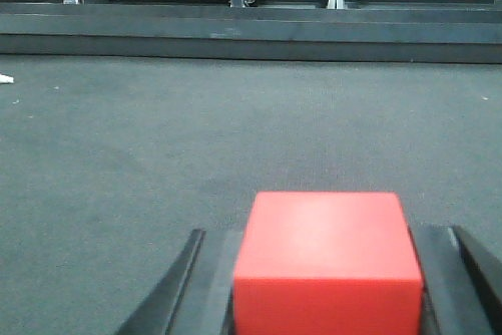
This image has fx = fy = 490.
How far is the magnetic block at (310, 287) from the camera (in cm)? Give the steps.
Actual size ≈ 3.6 cm
Edges: (232, 287), (424, 287)
Size in pixels = 424 − 232 = 192 px
Depth = focal length × actual size / size in pixels = 490 × 3.6 / 192 = 9.2 cm
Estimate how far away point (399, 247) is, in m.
0.100
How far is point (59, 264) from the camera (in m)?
0.444
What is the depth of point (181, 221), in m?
0.503
